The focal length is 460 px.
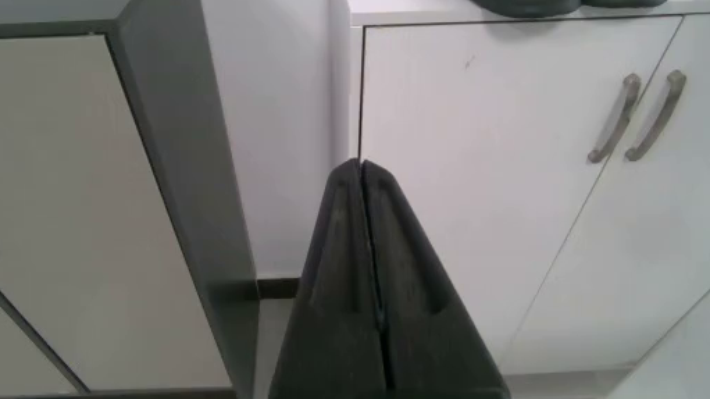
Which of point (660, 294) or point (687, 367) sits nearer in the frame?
point (660, 294)

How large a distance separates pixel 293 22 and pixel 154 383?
1.824 ft

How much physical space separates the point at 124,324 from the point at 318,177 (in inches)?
14.16

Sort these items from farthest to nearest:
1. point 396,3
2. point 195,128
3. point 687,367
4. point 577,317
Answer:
point 687,367, point 577,317, point 195,128, point 396,3

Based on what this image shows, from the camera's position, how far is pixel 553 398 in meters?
0.837

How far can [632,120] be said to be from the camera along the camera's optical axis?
401 millimetres

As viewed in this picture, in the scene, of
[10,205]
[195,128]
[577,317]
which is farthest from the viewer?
[577,317]

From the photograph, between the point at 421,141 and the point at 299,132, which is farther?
the point at 299,132

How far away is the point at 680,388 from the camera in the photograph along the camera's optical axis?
87.8cm

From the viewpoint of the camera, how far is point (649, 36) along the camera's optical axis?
347 mm

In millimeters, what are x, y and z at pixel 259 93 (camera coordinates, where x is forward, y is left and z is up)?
(636, 137, 150)

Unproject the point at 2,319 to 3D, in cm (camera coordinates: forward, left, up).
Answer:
(52.3, 43.1, -14.6)

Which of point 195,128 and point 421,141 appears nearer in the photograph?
point 421,141

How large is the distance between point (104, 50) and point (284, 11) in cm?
29.9

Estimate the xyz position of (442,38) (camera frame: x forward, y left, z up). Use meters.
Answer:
(0.327, -0.061, 0.115)

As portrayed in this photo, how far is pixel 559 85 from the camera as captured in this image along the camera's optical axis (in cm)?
36.7

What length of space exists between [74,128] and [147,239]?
0.138 meters

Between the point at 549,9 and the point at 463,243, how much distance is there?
25.7 cm

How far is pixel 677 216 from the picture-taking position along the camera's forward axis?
1.637 feet

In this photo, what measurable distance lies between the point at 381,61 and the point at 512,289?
0.354 metres

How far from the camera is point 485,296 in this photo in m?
0.569

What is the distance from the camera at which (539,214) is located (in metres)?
0.473

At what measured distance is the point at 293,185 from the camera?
0.760 metres
